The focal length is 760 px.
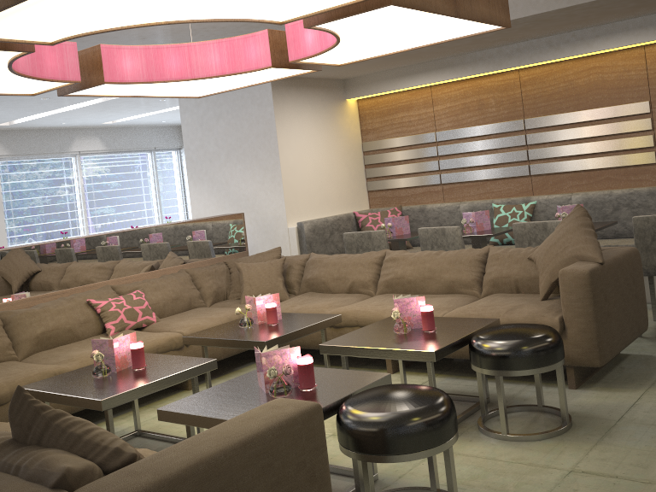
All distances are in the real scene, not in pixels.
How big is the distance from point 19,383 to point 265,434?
244 cm

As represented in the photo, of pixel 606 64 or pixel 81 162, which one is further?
pixel 81 162

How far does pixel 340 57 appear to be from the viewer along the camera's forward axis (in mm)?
4301

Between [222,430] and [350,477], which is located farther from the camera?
[350,477]

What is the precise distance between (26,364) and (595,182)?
4569mm

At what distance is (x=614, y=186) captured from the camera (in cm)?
621

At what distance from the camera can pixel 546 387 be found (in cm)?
403

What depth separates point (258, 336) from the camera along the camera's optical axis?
4.14 meters

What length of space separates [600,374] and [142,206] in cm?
1078

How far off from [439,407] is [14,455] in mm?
1335

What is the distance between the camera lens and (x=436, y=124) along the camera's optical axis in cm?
714

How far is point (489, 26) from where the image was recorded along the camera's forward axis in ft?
12.5

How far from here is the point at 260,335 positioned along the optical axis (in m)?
4.18

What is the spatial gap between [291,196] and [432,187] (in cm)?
142

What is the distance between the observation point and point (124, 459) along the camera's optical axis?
6.01 ft

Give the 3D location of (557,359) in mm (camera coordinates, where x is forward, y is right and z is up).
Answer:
(3339, 1000, -490)

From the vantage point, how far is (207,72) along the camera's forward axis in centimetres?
446

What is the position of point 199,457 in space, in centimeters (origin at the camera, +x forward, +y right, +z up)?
(179, -29, -48)

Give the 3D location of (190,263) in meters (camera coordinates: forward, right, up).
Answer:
(5.89, -1.06, -0.13)

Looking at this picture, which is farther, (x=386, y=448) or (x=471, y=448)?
(x=471, y=448)

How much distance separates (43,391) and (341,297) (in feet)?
7.28

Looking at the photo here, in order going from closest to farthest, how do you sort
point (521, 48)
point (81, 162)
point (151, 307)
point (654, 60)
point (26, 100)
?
point (151, 307)
point (654, 60)
point (521, 48)
point (26, 100)
point (81, 162)

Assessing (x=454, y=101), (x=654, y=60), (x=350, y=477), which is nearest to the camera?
(x=350, y=477)
